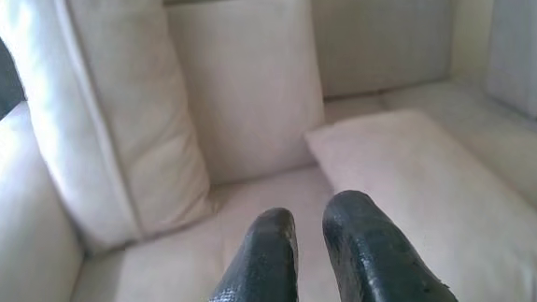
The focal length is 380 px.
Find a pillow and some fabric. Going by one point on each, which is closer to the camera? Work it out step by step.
Pillow: pixel (82, 26), depth: about 62.9 cm
Fabric: pixel (247, 49), depth: about 82.1 cm
Comparison: 62.9 < 82.1
Answer: pillow
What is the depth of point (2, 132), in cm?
82.9
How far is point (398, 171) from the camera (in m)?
0.614
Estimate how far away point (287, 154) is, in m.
0.885
